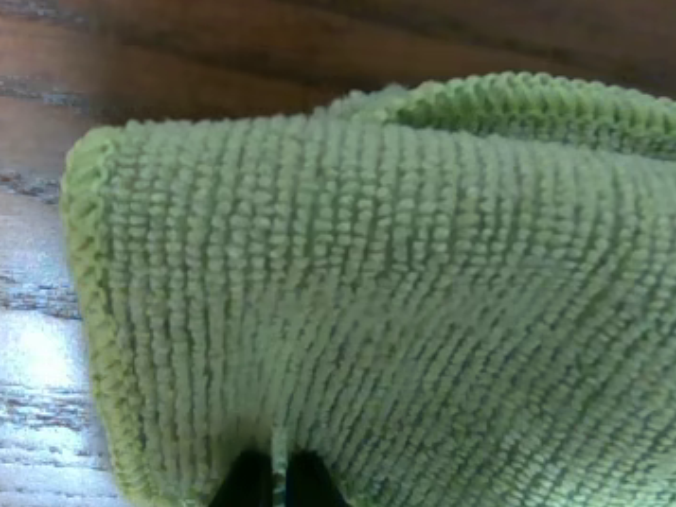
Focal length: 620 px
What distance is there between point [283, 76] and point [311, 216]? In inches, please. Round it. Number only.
1

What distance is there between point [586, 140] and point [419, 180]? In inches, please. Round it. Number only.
1

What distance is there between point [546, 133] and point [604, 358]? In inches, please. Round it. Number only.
1

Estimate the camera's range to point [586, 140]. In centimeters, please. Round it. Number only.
8

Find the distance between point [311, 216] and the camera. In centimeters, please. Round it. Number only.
7

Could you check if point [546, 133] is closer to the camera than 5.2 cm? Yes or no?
no

